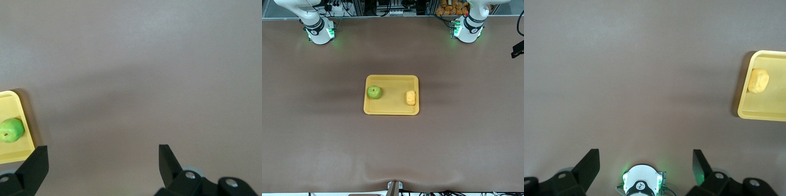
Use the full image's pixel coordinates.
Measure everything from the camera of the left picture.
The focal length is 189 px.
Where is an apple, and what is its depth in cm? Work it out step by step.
Pixel: (10, 130)
Edge pixels: (10, 118), (10, 142)
Span in the image = 142 − 118 = 24 px
True span ≈ 8.1 cm
Depth = focal length × true span ÷ span in the image = 189 × 8.1 ÷ 24 = 63.8 cm
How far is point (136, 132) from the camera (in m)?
0.653
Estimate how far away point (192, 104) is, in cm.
61.7
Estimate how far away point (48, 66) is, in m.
0.640
